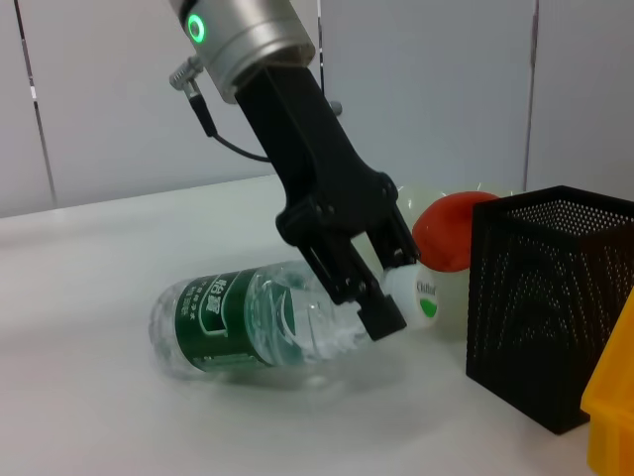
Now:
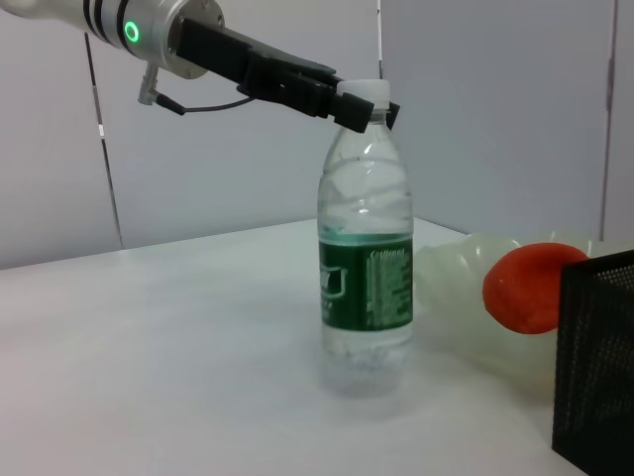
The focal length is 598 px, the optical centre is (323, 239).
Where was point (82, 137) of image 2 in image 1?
[11, 92]
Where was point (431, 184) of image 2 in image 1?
[369, 142]
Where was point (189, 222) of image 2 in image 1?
[127, 181]
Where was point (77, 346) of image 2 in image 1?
[11, 300]
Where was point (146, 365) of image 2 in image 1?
[82, 316]
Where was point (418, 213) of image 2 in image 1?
hidden
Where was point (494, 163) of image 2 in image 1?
[428, 119]
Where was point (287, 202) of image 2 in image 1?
[228, 161]
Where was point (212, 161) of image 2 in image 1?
[149, 118]
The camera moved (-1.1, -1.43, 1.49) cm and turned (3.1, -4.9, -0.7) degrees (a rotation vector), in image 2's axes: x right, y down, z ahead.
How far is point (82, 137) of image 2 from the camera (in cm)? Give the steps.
Same point in image 1: (11, 92)
Lens distortion: small
With the camera's turn undone = (11, 92) rotated by (-3.1, 4.9, 0.7) degrees = (78, 128)
Disparity in y = 128 - 137 = -9 px, too small to triangulate
Estimated depth ≈ 78.5 cm
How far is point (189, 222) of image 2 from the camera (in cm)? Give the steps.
Same point in image 1: (127, 181)
Lens distortion: small
With the camera's turn undone = (127, 181) rotated by (-3.1, 4.9, 0.7) degrees = (183, 213)
Disparity in y = 213 - 222 = -9 px, too small to triangulate
Estimated depth ≈ 86.1 cm
